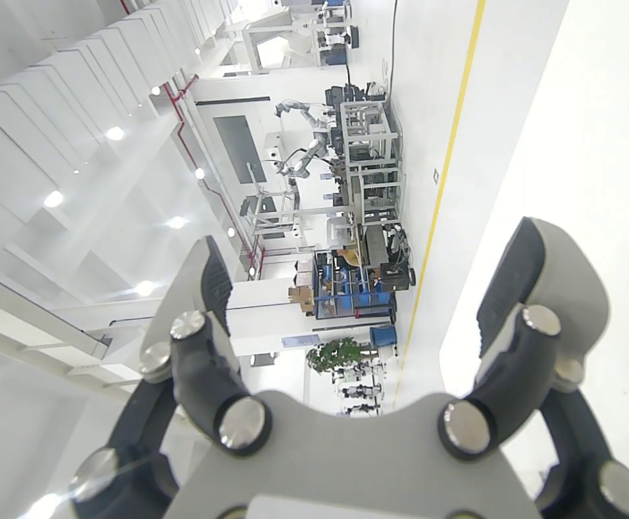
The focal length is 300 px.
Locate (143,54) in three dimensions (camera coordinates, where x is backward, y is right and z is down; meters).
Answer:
(-4.114, -2.360, -2.890)

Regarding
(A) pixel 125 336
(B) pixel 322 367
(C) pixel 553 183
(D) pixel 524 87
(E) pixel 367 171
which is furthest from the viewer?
(B) pixel 322 367

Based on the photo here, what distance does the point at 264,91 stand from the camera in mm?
6146

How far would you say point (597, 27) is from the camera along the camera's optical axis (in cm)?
18.5

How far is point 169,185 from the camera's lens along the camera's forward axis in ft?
20.089

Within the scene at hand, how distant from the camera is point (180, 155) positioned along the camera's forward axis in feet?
20.550

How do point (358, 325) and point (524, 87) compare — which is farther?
point (358, 325)

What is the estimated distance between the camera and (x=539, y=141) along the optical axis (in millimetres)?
275

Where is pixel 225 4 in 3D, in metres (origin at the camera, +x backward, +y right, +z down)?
(-5.386, -1.744, -5.012)

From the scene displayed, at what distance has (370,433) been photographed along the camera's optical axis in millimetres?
59

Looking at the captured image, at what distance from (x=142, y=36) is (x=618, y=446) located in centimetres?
566.8

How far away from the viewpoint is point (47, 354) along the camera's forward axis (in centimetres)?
528.3

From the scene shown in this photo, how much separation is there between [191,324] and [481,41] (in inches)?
84.20

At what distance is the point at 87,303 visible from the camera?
16.798ft

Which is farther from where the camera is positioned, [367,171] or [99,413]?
[99,413]

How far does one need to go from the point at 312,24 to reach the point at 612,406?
281.39 inches

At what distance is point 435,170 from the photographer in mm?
2536

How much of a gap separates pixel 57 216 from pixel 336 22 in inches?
233.69

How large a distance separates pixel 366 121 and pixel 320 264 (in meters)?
2.892

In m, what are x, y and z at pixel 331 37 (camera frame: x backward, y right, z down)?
(-5.793, 0.372, -4.891)

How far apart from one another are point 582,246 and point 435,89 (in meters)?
2.623

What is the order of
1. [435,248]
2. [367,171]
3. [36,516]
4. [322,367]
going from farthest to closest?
[322,367]
[36,516]
[367,171]
[435,248]

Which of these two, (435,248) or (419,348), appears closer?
(435,248)
